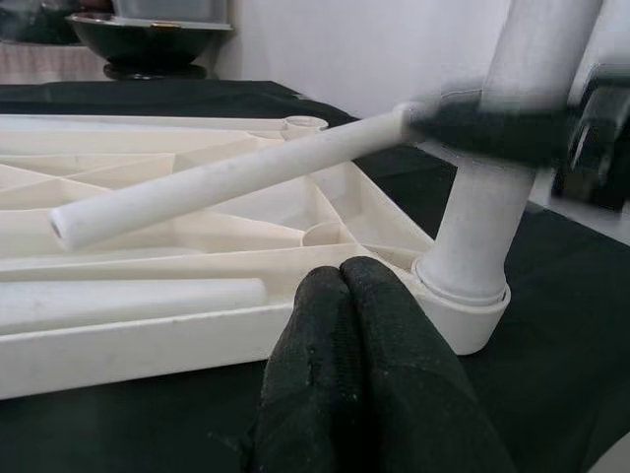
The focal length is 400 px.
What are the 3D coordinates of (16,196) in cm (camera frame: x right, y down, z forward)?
(-18.5, -2.5, 24.3)

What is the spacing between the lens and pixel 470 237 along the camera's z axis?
20.4cm

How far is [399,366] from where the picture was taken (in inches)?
2.40

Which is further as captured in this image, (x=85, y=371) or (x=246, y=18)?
(x=246, y=18)

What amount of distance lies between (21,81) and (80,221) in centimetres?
107.1

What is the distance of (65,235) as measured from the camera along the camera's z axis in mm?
187

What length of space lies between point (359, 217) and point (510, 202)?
11.9 cm

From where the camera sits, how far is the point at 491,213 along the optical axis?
0.194m

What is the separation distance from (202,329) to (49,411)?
0.073m

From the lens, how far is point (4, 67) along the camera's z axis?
95.3 centimetres

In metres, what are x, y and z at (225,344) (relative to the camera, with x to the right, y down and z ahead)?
(-0.046, 0.052, 0.196)

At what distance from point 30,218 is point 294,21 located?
80.9cm

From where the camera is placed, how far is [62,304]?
18.6cm

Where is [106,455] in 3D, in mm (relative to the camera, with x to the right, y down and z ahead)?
(-91, 94, 171)

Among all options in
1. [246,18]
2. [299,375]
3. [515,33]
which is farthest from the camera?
[246,18]

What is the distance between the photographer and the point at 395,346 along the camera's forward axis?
0.064 meters

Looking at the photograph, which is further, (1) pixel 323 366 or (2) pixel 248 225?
(2) pixel 248 225

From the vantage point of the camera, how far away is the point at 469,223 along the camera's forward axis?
20.2 cm

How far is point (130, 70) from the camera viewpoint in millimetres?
881

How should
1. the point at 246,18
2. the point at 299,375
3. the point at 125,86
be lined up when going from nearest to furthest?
1. the point at 299,375
2. the point at 125,86
3. the point at 246,18

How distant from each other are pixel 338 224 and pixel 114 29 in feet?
2.742

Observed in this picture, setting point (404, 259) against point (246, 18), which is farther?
point (246, 18)

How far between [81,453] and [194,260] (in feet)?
0.323
